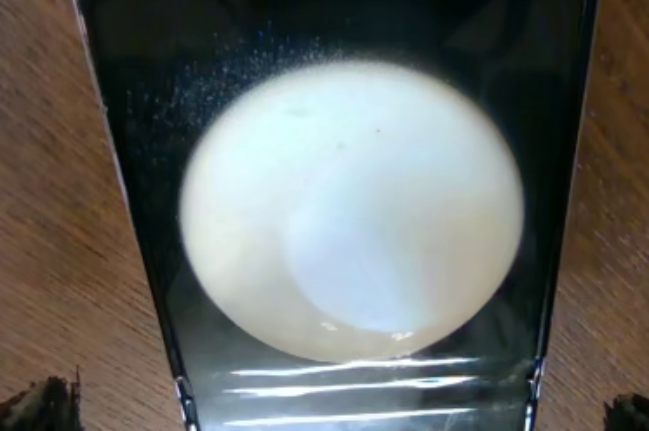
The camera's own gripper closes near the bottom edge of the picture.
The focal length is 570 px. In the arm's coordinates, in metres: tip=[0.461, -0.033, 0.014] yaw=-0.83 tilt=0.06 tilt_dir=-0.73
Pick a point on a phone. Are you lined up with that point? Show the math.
Phone: pixel (240, 4)
Going straight down, the gripper lands at: (344, 364)
Gap right in the image ~ -0.014 m
Gap up in the image ~ 0.064 m
Image right, in the arm's axes = (cos(yaw), sin(yaw)) = (cos(-0.83), sin(-0.83)) = (0.675, -0.738)
Image up, in the arm's axes = (-sin(yaw), cos(yaw)) = (0.738, 0.675)
Move = gap right * image right + gap up * image up = -0.014 * (0.675, -0.738) + 0.064 * (0.738, 0.675) = (0.038, 0.054) m
New position = tip + move = (0.461, -0.033) + (0.038, 0.054) = (0.499, 0.021) m
Length of the move = sqrt(0.038**2 + 0.054**2) = 0.066 m
Lined up (within 0.02 m)? 0.066 >= 0.02, so no
